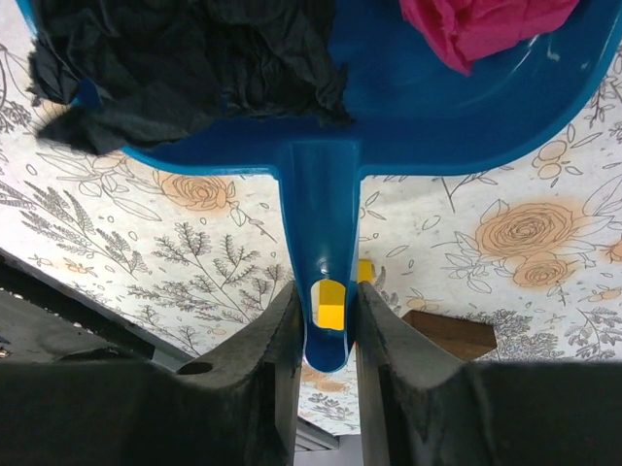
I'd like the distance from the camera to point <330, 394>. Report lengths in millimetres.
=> 386mm, roughly.
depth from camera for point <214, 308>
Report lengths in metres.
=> Maybe 0.253m.
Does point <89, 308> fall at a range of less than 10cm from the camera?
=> no
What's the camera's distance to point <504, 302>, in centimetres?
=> It's about 23.5cm away.
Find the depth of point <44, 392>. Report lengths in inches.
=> That's 1.4in.
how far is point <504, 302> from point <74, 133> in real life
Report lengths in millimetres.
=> My estimate is 227mm.
